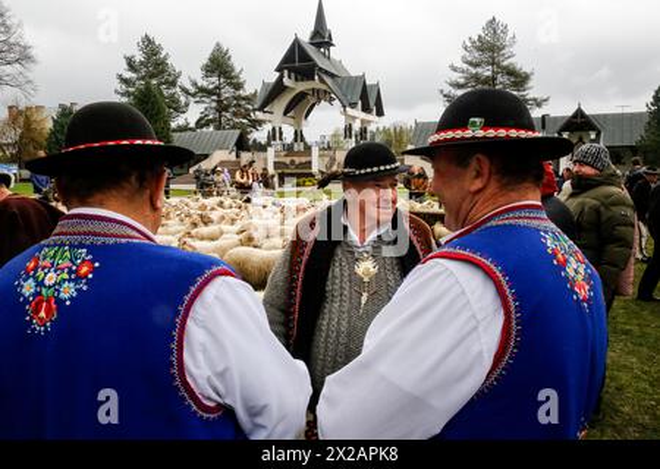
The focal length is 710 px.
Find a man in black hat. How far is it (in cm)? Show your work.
Pixel: (481, 304)
Edges: (449, 436), (525, 107)
Size in pixels = √((525 - 449)² + (436 - 107)²) = 338 px
Physical size ≈ 62.8 cm
Depth = focal length × physical size / size in pixels = 710 × 62.8 / 338 = 131.9 cm
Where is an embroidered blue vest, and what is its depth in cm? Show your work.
Pixel: (534, 331)
Edges: (531, 205), (540, 437)
Size in pixels = √((540 - 531)² + (437 - 205)²) = 232 px
Physical size ≈ 43.3 cm
Depth = focal length × physical size / size in pixels = 710 × 43.3 / 232 = 132.5 cm
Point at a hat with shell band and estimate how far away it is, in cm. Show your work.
Pixel: (492, 128)
Edges: (439, 122), (571, 142)
Size in pixels = √((571 - 439)² + (142 - 122)²) = 134 px
Physical size ≈ 27.5 cm
Depth = focal length × physical size / size in pixels = 710 × 27.5 / 134 = 145.7 cm
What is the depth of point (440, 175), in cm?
154.5
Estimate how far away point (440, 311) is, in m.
1.287
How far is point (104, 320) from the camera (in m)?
1.308
